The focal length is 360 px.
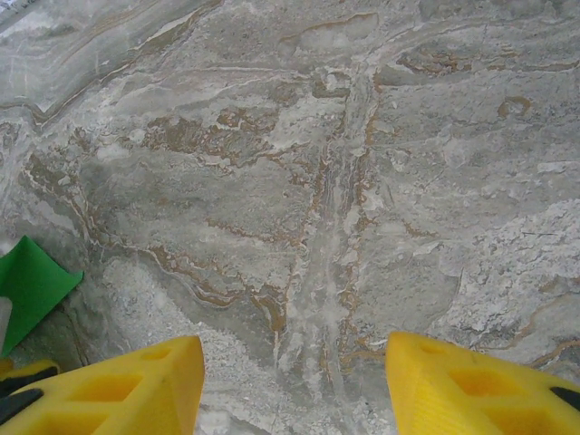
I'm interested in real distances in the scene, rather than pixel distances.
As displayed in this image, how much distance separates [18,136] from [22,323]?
0.189 meters

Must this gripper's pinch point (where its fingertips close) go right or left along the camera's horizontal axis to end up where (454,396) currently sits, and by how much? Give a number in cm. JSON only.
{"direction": "right", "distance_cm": 2.7}

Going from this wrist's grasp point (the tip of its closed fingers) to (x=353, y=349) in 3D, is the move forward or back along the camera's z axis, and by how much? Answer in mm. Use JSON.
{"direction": "forward", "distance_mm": 109}

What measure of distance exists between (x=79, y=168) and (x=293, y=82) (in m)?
0.213

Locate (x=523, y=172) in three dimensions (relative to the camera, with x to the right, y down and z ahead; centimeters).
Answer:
(11.8, -2.3, 17.9)

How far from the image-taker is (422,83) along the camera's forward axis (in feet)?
0.670

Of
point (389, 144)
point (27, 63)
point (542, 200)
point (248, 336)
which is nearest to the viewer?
point (542, 200)

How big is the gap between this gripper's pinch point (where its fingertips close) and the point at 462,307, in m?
0.126

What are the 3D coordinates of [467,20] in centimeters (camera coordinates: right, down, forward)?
(10.0, -11.2, 19.8)

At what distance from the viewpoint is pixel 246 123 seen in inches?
9.86

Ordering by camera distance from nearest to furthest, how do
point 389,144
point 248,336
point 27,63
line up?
point 389,144 < point 248,336 < point 27,63

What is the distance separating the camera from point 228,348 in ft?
0.771

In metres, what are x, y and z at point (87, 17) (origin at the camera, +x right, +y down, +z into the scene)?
(-0.197, -0.194, 0.338)

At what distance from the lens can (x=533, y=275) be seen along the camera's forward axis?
0.172 meters

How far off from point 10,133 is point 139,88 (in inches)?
7.17

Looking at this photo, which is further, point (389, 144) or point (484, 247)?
point (389, 144)

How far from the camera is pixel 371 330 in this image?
20.0 cm

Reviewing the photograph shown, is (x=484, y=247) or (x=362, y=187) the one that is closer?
(x=484, y=247)

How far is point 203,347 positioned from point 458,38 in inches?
9.85

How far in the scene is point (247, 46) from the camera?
0.258 metres

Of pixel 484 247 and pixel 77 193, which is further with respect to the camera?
pixel 77 193

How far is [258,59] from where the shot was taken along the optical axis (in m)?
0.253

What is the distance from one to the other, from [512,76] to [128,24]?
0.308 metres

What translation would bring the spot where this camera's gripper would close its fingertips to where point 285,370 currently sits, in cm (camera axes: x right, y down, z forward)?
(-0.4, 5.8, 12.4)

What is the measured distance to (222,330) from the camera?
238 mm

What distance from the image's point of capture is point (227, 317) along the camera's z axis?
0.781ft

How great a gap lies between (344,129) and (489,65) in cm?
8.5
